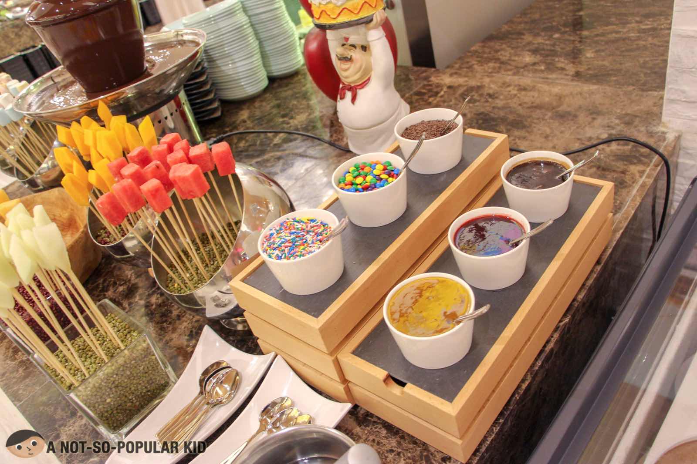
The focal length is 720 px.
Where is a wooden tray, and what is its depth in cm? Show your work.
Location: (374, 251)
Endpoints: (276, 326), (506, 148)
Apparent size = sqrt((506 - 276)^2 + (326 - 148)^2) = 291 px
True size ≈ 34.6 cm
Distance = focal length * true size / apparent size = 720 * 34.6 / 291 = 85.6 cm
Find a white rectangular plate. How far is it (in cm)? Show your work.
Location: (263, 398)
Endpoints: (191, 462), (349, 403)
Apparent size = sqrt((349 - 191)^2 + (462 - 403)^2) = 169 px
True size ≈ 19.8 cm
Distance = focal length * true size / apparent size = 720 * 19.8 / 169 = 84.4 cm
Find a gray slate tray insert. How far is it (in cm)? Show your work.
Location: (370, 237)
Endpoints: (284, 301), (491, 141)
Apparent size = sqrt((491 - 284)^2 + (301 - 141)^2) = 262 px
True size ≈ 31.7 cm
Distance = focal length * true size / apparent size = 720 * 31.7 / 262 = 87.1 cm
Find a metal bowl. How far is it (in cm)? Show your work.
Location: (125, 100)
Endpoints: (15, 109), (200, 55)
Apparent size = sqrt((200 - 15)^2 + (109 - 55)^2) = 193 px
True size ≈ 30.3 cm
Distance = focal length * true size / apparent size = 720 * 30.3 / 193 = 113.0 cm
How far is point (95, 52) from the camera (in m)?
1.029
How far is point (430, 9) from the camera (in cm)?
147.3
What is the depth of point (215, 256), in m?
0.991
